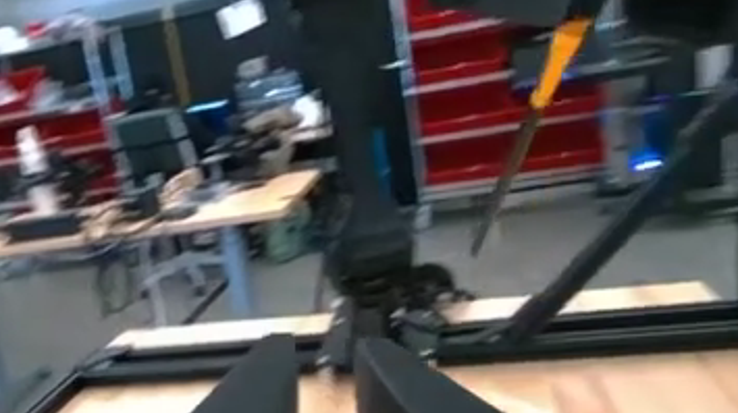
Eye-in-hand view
Input: Estimate depth: pixel (167, 140). Measure in metres. Number only.
Output: 3.63
Input: Estimate depth: pixel (705, 67). Measure in metres. Number only.
Output: 3.85
Input: Which is nearer to us in this shot, pixel (229, 266) or pixel (414, 117)?
Output: pixel (229, 266)
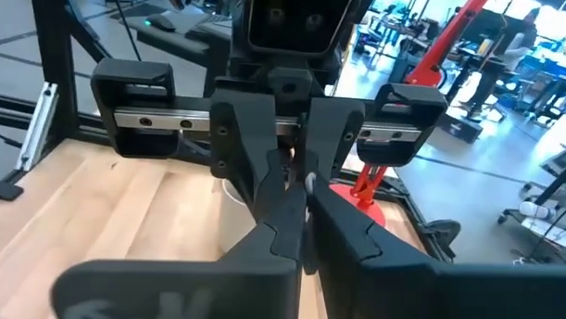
Input: Estimate depth: pixel (225, 245). Measure in metres. Number only.
Output: 0.45
Input: Estimate depth: pixel (194, 259). Measure in metres. Number only.
Output: 0.43
Input: Which is nearer to us in this shot, pixel (481, 240) or pixel (386, 78)?
Output: pixel (481, 240)
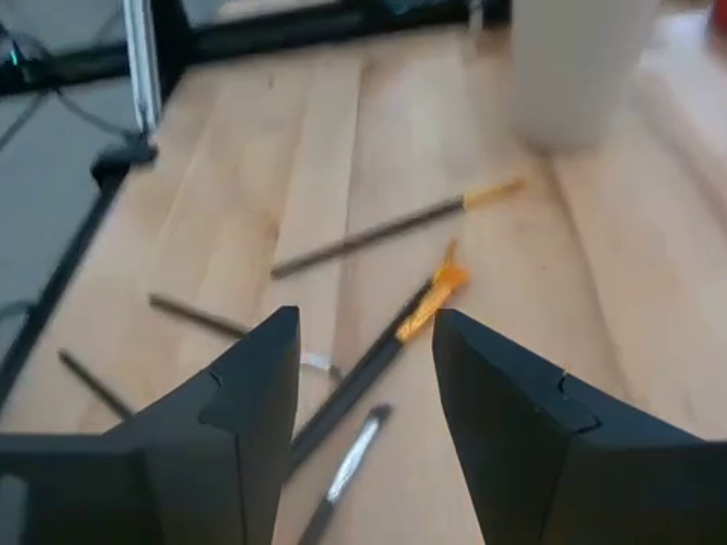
Input: Estimate depth: pixel (433, 67). Measure in metres. Number only.
Output: 0.44
Input: Estimate depth: pixel (131, 56). Measure in metres. Number only.
Output: 0.46
Input: Which is nearer to us in this shot, pixel (546, 460) or pixel (506, 158)?
Output: pixel (546, 460)
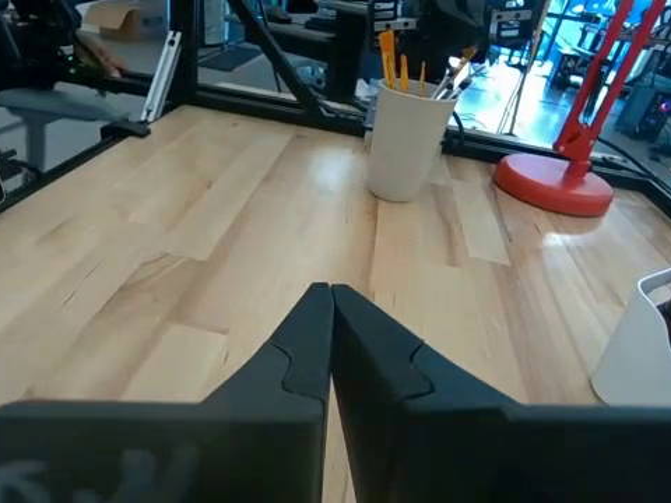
Input: Estimate depth: pixel (95, 365). Measure in metres. Number only.
Output: 0.26
Input: Estimate depth: pixel (474, 130). Measure in metres. Number only.
Output: 0.77
Input: Which is nearer to us in this shot, pixel (410, 50) or pixel (494, 136)?
Output: pixel (410, 50)
